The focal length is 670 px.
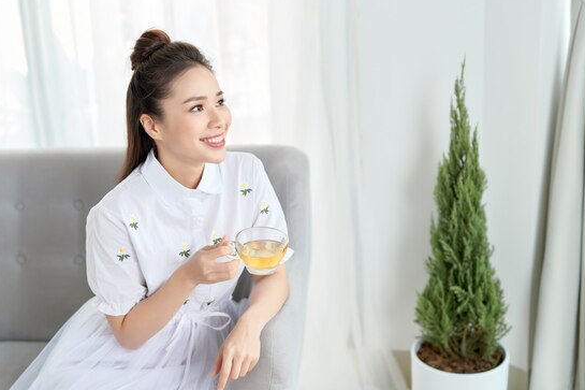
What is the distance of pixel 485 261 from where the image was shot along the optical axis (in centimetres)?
214

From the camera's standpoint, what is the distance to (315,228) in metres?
2.48

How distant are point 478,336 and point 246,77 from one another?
1197 mm

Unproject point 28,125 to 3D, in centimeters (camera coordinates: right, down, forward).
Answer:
(-102, -27, 255)

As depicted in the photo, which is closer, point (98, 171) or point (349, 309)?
point (98, 171)

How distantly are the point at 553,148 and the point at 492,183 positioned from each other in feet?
0.78

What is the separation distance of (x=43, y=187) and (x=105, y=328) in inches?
21.9

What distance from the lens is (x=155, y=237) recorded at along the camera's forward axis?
1675 millimetres

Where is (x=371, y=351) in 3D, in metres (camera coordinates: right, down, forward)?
(0.30, 0.59, 2.55)

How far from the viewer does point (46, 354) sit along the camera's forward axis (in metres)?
1.86

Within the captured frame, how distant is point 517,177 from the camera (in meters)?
2.24

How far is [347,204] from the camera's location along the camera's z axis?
2.43 metres

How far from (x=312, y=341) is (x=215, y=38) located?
1179 mm

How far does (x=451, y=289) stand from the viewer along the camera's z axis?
215 centimetres

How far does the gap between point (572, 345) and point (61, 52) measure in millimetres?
2041

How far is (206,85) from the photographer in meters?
1.62

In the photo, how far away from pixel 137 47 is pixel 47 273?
843mm

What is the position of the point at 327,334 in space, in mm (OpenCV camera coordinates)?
(133, 525, 2526)

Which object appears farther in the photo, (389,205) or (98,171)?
(389,205)

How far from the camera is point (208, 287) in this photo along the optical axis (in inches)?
68.0

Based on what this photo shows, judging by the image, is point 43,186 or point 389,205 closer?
point 43,186
